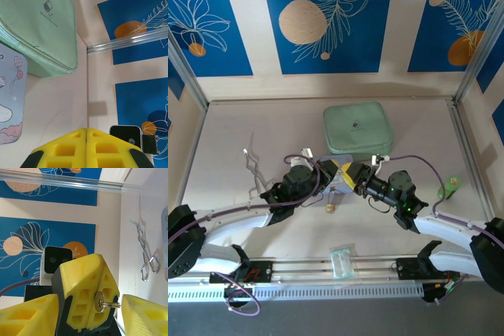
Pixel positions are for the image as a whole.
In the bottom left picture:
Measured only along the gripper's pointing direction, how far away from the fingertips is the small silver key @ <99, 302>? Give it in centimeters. approx. 0.9 cm
